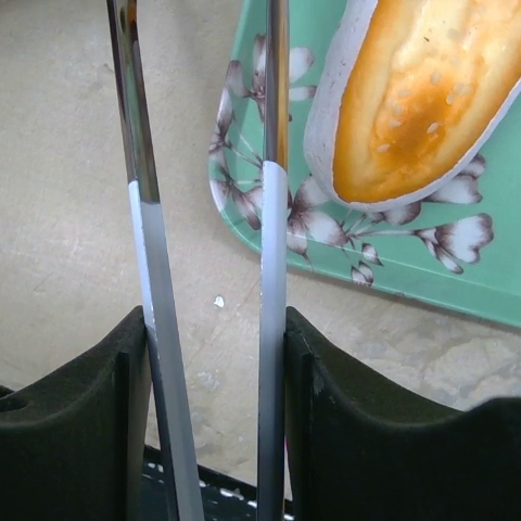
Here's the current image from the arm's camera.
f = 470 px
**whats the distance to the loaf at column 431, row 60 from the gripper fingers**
11.5 cm

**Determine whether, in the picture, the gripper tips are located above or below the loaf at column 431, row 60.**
below

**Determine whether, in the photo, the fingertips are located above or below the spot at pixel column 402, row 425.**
above

